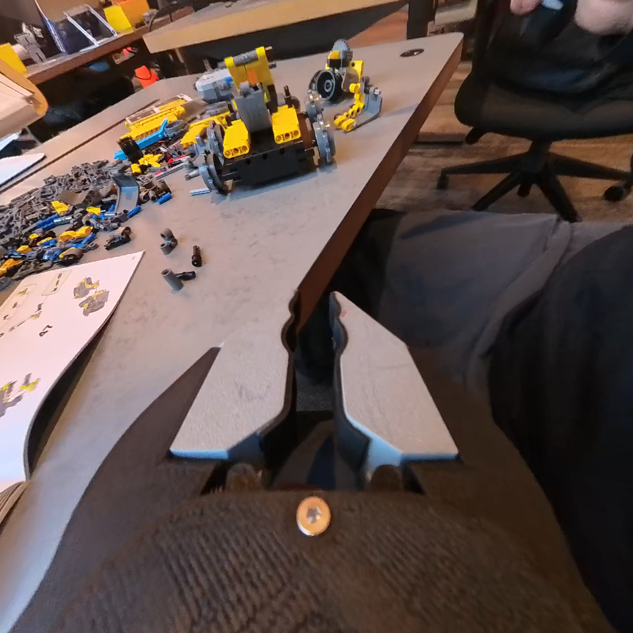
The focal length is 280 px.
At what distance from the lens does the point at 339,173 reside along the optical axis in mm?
265

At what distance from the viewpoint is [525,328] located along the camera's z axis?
188mm

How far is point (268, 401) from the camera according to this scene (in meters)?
0.08

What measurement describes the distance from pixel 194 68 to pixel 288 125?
0.81 m

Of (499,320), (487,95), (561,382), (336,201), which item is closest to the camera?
(561,382)

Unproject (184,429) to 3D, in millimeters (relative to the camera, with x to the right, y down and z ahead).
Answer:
(-32, 28, 68)

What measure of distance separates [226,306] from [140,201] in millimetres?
220

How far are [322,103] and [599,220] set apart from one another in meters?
1.20

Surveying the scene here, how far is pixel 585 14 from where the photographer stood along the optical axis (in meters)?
0.22

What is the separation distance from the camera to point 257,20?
557mm

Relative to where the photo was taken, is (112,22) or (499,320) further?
(112,22)

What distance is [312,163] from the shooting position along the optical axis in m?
0.29

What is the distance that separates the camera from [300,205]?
0.809 feet

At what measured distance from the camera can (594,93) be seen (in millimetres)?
689

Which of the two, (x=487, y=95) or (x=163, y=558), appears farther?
(x=487, y=95)

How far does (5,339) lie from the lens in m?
0.21

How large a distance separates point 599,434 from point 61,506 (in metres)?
0.25

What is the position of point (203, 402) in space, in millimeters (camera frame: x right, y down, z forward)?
(-31, 23, 75)

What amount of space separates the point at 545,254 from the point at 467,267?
60mm

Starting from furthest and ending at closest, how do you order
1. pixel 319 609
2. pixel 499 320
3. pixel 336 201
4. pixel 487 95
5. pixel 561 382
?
1. pixel 487 95
2. pixel 336 201
3. pixel 499 320
4. pixel 561 382
5. pixel 319 609

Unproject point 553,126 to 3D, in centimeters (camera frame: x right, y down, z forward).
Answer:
(61.6, -49.4, 73.8)

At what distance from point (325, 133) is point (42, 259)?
0.30m
